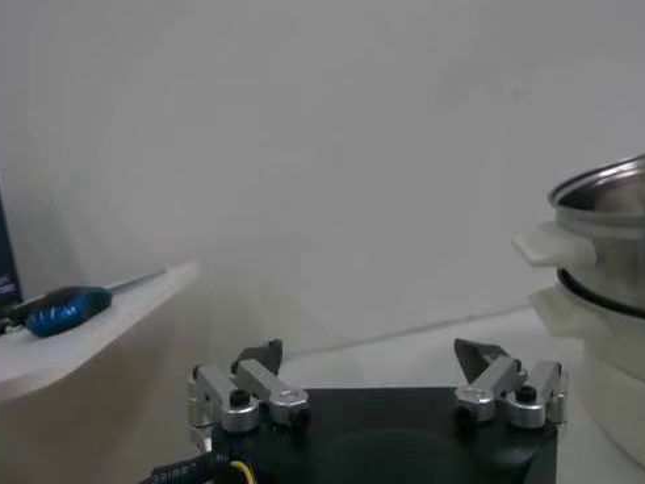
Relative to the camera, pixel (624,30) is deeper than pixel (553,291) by 19.1cm.
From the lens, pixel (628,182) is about 43.1cm away.
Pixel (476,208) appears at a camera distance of 65.7cm.
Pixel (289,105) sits 66.8cm from the camera.
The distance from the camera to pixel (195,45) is 67.2cm.
